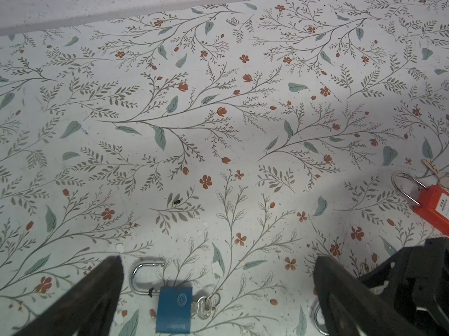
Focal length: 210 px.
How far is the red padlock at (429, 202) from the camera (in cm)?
25.1
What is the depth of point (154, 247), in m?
0.247
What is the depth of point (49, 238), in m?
0.247
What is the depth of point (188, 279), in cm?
23.5
